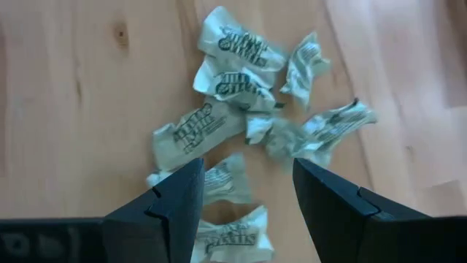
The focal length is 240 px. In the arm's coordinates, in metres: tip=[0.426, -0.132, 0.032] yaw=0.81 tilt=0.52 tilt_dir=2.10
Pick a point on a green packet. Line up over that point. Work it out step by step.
Green packet: pixel (230, 85)
Going straight down, the gripper lands at: (242, 169)
Gap right in the picture ~ -0.007 m
Gap up in the picture ~ 0.049 m
Picture right, in the arm's axes = (cos(yaw), sin(yaw)) = (cos(0.81), sin(0.81)) = (0.689, 0.724)
Picture up, in the arm's axes = (-sin(yaw), cos(yaw)) = (-0.724, 0.689)
Move = gap right * picture right + gap up * picture up = -0.007 * (0.689, 0.724) + 0.049 * (-0.724, 0.689) = (-0.040, 0.029) m
New position = tip + move = (0.426, -0.132) + (-0.040, 0.029) = (0.386, -0.103) m
Length of the move = sqrt((-0.040)**2 + 0.029**2) = 0.049 m
Lined up to begin with (within 0.02 m)? 0.049 >= 0.02, so no
